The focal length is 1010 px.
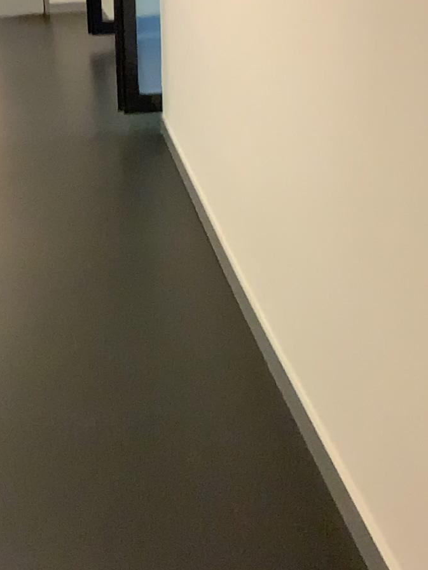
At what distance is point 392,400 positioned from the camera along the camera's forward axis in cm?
172

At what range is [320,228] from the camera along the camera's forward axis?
6.76 ft

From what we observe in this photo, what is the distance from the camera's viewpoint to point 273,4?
229 centimetres

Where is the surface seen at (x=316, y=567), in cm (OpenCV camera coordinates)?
(18, 51, 189)

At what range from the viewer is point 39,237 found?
3327 mm

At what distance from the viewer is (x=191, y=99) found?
11.3 feet

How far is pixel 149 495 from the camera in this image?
2.09 m

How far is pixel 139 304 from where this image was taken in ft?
9.49

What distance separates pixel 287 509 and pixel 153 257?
130 centimetres

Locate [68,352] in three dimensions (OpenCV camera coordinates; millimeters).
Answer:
(-381, 176, 2640)

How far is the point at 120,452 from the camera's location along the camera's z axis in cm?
223

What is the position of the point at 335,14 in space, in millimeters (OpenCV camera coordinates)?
(222, -497, 1854)

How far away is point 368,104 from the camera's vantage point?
1.71 metres
